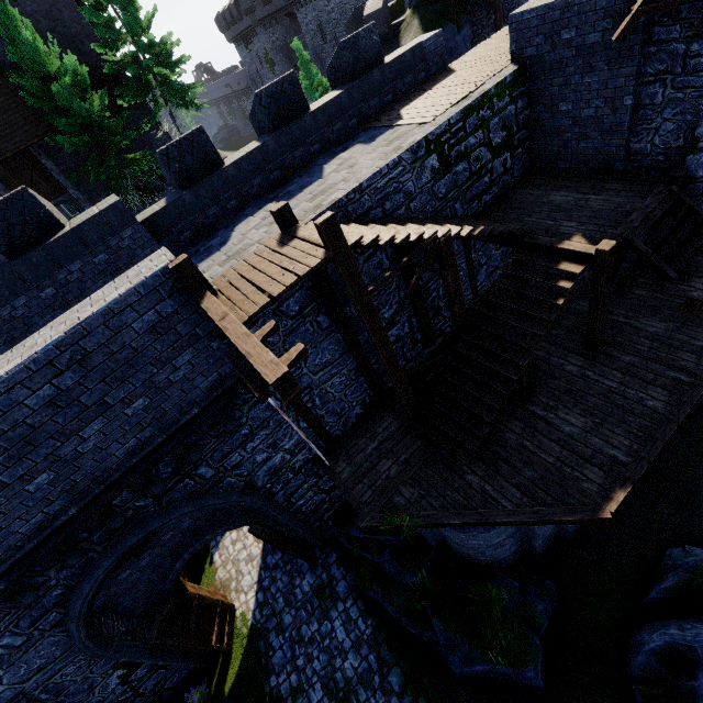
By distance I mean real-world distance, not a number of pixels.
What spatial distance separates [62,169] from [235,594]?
27055 millimetres

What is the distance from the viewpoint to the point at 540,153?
10367 millimetres

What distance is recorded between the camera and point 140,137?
26.6 metres

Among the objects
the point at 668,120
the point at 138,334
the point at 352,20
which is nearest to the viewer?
the point at 138,334

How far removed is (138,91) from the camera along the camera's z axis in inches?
843

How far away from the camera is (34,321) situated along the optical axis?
792 centimetres

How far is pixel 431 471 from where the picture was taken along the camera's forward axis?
29.8ft

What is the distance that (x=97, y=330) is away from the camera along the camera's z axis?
18.2ft

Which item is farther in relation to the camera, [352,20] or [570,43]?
[352,20]

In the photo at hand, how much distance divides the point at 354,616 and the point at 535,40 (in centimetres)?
1661

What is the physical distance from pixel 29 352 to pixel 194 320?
2376 mm

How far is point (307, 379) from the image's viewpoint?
909cm

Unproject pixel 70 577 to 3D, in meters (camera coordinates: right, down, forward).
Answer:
(-6.02, 4.84, 7.54)

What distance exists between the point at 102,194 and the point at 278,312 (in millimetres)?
24867

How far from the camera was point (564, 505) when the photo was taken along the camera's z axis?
7.52 m

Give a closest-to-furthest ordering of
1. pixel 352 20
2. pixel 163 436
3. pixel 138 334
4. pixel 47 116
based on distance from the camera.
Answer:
pixel 138 334 < pixel 163 436 < pixel 47 116 < pixel 352 20

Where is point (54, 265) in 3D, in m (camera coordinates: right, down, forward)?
(-6.53, -1.90, 7.73)

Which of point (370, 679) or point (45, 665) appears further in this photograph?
point (370, 679)

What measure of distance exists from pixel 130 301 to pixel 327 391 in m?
5.35

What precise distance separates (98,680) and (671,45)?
65.1 ft

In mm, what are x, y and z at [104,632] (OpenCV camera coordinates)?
(-6133, 6980, 8742)

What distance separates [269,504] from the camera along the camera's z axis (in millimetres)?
9969

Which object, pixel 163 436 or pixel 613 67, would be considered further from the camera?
pixel 613 67
